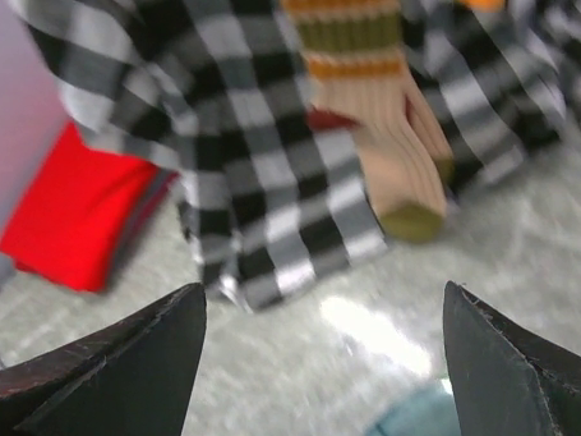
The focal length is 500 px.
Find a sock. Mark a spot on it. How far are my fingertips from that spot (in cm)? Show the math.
Where the fingertips would meet: pixel (320, 297), depth ≈ 14.9 cm
Sock: pixel (342, 7), depth ≈ 31.7 cm
Forward = object depth - fingertip depth = 31.7 - 14.9 = 16.8 cm
Right of the fingertips ≈ 0.8 cm
Down from the fingertips ≈ -16.3 cm
Straight-line distance = sqrt(forward^2 + right^2 + down^2) = sqrt(16.8^2 + 0.8^2 + (-16.3)^2) = 23.4 cm
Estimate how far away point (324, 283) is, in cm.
50.6
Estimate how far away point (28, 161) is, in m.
0.720
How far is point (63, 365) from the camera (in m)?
0.086
